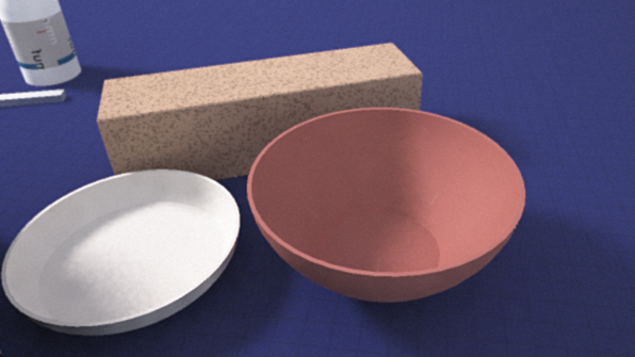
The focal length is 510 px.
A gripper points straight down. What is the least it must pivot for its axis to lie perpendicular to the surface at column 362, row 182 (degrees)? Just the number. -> 47
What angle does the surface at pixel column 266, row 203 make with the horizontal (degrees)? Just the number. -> 64
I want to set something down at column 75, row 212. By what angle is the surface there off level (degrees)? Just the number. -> 59
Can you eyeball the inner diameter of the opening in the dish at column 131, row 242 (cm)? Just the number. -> 10.6
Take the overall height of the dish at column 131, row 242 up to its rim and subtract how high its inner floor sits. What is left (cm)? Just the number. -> 1.6
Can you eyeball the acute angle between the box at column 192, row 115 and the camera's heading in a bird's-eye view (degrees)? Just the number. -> 78
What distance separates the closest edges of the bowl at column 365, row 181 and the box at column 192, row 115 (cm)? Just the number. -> 3.3
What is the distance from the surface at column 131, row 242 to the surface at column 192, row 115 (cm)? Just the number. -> 7.7
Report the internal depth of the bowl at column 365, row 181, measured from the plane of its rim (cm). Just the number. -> 4.9
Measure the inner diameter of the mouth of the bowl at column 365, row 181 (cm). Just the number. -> 12.2
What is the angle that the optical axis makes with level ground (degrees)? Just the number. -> 37
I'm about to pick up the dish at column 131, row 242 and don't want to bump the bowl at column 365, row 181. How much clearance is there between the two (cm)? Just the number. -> 2.1
